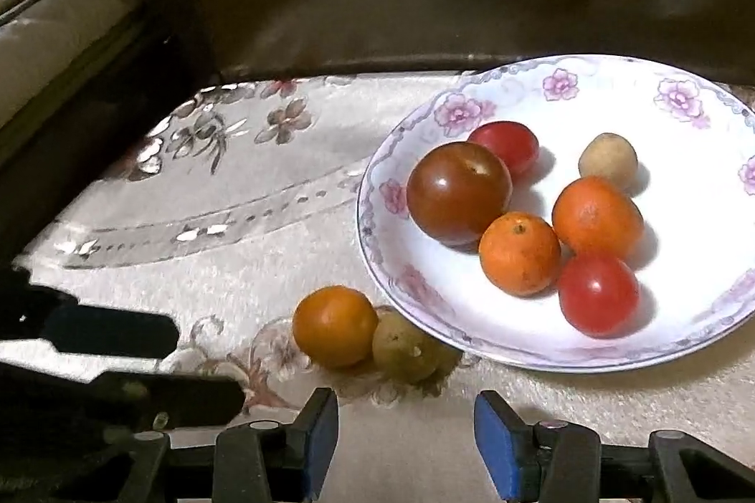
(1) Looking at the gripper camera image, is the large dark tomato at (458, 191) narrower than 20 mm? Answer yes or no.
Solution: no
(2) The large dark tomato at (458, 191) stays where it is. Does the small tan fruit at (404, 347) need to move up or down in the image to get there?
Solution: up
